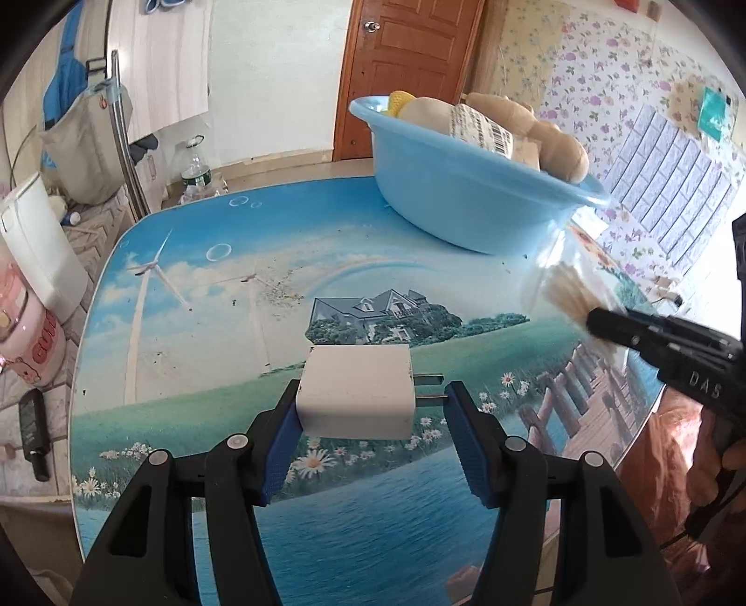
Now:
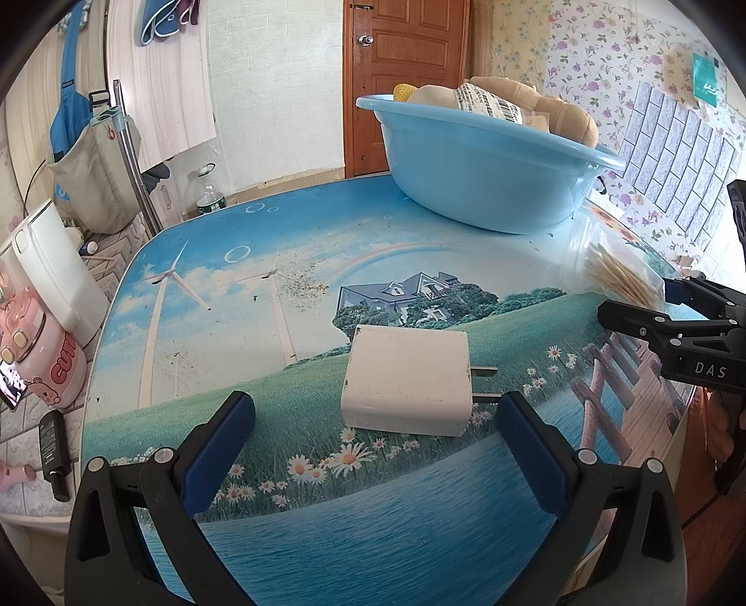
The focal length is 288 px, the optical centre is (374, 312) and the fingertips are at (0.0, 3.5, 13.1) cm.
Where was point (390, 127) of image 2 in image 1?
[379, 139]
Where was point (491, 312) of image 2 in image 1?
[453, 335]
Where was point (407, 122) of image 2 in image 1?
[396, 140]
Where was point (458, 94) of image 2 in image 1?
[452, 116]
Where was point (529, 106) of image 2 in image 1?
[523, 130]
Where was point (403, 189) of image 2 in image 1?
[384, 196]
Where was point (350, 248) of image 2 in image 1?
[328, 257]
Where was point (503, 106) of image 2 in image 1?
[496, 133]
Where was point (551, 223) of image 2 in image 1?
[527, 247]
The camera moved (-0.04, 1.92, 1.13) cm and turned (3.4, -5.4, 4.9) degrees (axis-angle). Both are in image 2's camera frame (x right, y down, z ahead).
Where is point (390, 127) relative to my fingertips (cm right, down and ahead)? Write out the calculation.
Match in image 1: (379, 139)
Lens distortion: too large to triangulate
Depth ≈ 18.6 cm
Right of the camera ≈ 1.2 cm
Down from the camera ≈ -14.1 cm
Offset = (right, down, depth) − fingertips = (1.2, -14.1, 18.6) − (0.0, 3.5, 13.1) = (1.2, -17.6, 5.5) cm
If I closed now, would that point be between the fingertips? no
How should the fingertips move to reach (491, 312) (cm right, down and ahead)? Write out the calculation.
Match in image 1: (453, 335)
Lens distortion: small
With the camera's turn undone = (453, 335) rotated by (-3.4, 5.4, -4.9) degrees = (486, 345)
Shift in y = 345 − 312 = 33 px
Pixels from centre = 345 − 312 = 33 px
Depth = (focal length × move down − pixels from centre × move ahead) / shift = (288 × 1.92 − 33 × 1.13) / 33 = (552.96 − 37.29) / 33 = 515.67 / 33 = 15.6 cm
Right of the camera ≈ 6.7 cm
Down from the camera ≈ 0.0 cm
Offset = (right, down, depth) − fingertips = (6.7, 0.0, 15.6) − (0.0, 3.5, 13.1) = (6.7, -3.5, 2.5) cm
If I closed now, would that point be between the fingertips? no
